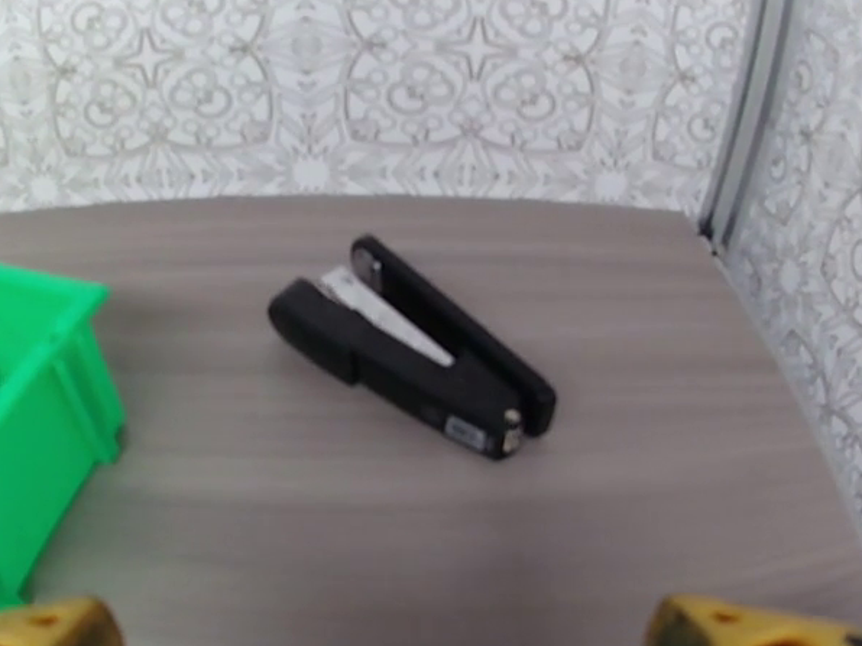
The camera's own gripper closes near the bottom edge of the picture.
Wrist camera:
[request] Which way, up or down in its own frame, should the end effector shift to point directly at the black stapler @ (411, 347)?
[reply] down
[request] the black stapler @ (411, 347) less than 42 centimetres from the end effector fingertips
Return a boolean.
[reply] true
